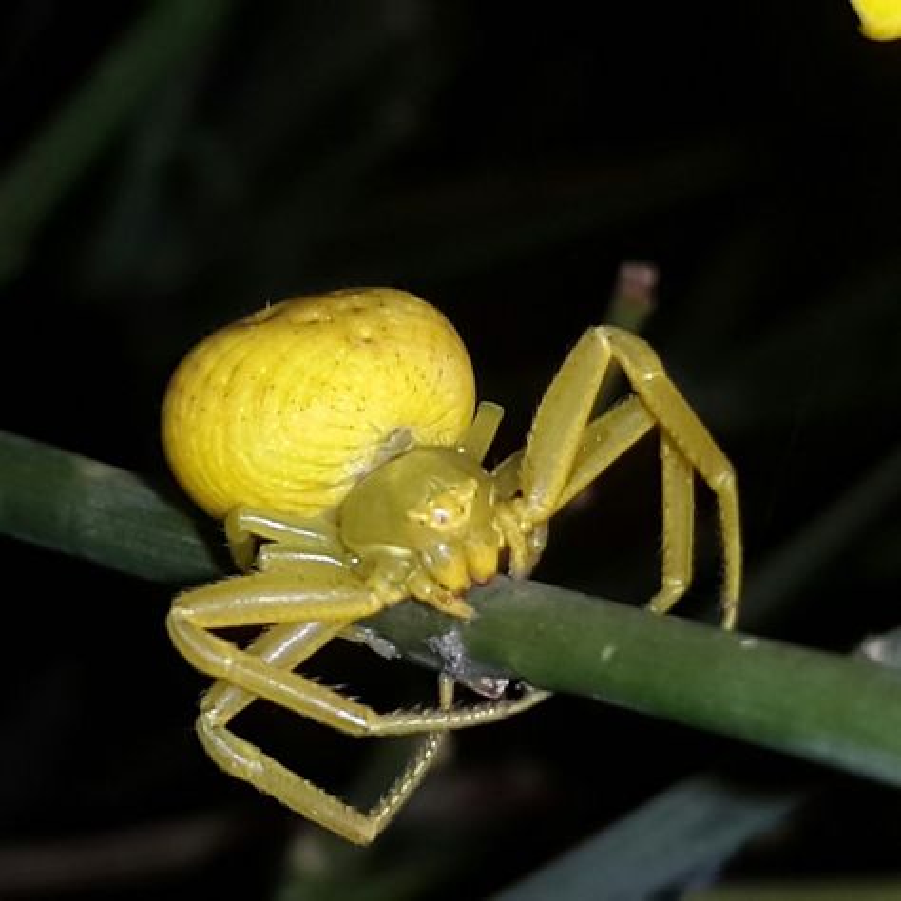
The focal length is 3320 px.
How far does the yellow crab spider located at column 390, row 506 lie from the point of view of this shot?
76 millimeters
